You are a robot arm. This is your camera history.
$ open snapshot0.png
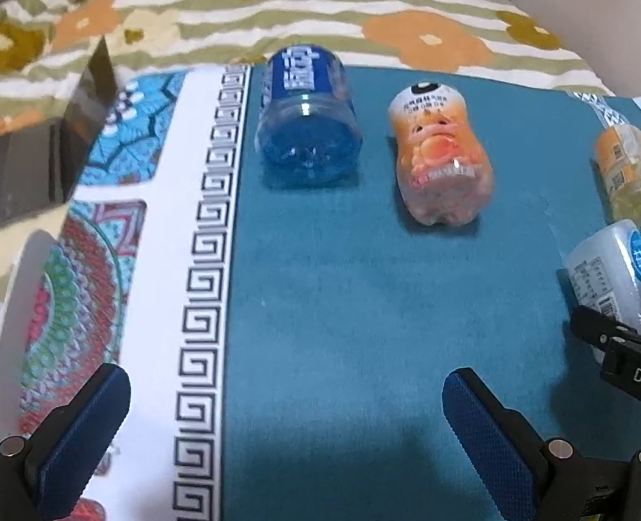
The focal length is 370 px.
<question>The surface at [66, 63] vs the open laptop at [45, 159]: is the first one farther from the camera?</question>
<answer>yes</answer>
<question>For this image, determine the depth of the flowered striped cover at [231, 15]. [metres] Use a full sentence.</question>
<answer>In this image, the depth of the flowered striped cover at [231, 15] is roughly 0.707 meters.</answer>
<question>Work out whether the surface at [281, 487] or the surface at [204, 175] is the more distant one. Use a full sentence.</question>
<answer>Checking the surface at [281, 487] against the surface at [204, 175], the farther from the camera turns out to be the surface at [204, 175].</answer>
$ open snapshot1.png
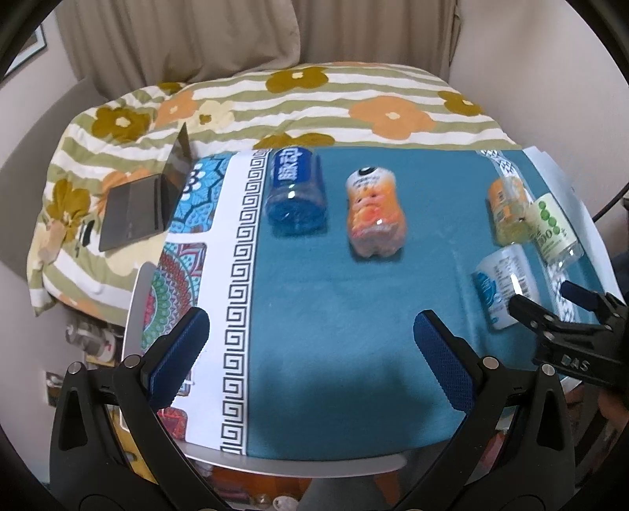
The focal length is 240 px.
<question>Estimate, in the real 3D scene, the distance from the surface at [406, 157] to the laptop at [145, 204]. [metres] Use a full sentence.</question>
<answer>Going straight from the surface at [406, 157] to the laptop at [145, 204] covers 0.671 meters.</answer>
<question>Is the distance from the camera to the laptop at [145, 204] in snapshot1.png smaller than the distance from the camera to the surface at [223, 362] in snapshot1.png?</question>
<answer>no</answer>
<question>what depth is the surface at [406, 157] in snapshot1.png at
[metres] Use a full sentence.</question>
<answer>The z-distance from the camera to the surface at [406, 157] in snapshot1.png is 0.335 meters.</answer>
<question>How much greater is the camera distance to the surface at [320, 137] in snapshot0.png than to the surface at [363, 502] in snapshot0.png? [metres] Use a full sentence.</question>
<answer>The surface at [320, 137] in snapshot0.png sits deeper in the scene than the surface at [363, 502] in snapshot0.png, by 0.056 meters.</answer>
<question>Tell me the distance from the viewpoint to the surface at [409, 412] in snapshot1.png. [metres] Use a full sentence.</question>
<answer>The estimated depth of the surface at [409, 412] in snapshot1.png from the camera is 0.168 meters.</answer>
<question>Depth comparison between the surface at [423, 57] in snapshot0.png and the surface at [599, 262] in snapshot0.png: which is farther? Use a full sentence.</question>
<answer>From the camera's viewpoint, the farther of the surface at [423, 57] in snapshot0.png and the surface at [599, 262] in snapshot0.png is the surface at [423, 57] in snapshot0.png.</answer>
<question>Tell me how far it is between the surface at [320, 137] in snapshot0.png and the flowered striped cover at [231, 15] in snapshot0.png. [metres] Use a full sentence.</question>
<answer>The surface at [320, 137] in snapshot0.png and the flowered striped cover at [231, 15] in snapshot0.png are 0.732 meters apart.</answer>
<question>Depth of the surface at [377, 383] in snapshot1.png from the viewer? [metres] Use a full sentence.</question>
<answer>The estimated depth of the surface at [377, 383] in snapshot1.png from the camera is 0.187 meters.</answer>
